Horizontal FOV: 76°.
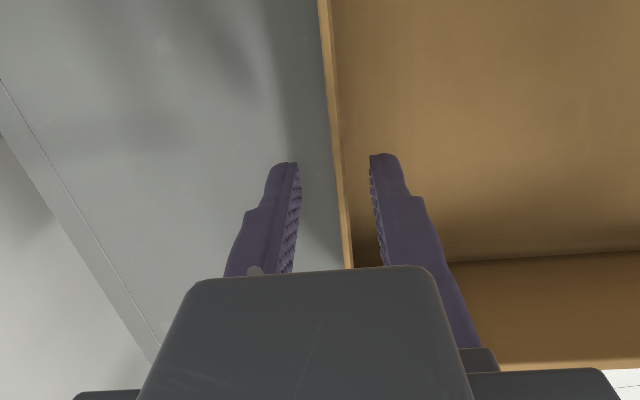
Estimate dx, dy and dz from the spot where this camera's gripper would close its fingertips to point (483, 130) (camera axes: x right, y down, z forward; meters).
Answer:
(0.081, -0.027, 0.049)

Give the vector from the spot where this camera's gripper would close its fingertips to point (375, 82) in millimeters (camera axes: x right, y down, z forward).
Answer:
(22, -50, 39)

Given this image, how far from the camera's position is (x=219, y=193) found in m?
0.245

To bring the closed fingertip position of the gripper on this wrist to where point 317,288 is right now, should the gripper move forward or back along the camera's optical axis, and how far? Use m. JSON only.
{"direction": "back", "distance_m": 0.120}

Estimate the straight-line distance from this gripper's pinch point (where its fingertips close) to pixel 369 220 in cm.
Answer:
8.5

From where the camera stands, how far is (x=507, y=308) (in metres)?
0.221

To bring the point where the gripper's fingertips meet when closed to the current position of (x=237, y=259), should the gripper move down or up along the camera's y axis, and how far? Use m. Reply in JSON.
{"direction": "down", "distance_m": 0.026}

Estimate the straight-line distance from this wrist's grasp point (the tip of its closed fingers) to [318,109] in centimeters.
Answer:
6.3

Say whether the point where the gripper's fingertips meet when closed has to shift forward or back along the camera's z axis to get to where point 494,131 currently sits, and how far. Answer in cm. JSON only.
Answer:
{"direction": "forward", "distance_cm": 4.9}

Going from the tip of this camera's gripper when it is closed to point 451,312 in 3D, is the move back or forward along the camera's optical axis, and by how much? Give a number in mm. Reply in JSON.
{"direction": "back", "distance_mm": 84}

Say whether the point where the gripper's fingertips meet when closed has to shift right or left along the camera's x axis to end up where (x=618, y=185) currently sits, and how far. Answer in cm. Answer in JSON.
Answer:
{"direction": "right", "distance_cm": 16.2}

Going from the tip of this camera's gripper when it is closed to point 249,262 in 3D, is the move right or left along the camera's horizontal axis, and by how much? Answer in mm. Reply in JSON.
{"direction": "left", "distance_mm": 25}

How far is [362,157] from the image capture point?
0.745ft

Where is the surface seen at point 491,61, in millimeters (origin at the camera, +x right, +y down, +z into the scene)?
(84, -68, 200)

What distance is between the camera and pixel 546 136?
21.8 cm

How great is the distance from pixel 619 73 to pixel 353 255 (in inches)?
6.70

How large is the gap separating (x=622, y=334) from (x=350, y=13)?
20.3 cm

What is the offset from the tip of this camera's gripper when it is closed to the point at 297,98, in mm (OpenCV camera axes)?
(-18, -44, 47)

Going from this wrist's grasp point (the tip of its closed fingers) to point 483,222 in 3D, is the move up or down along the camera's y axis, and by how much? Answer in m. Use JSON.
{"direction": "down", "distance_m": 0.023}

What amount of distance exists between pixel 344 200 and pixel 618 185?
17.5 centimetres
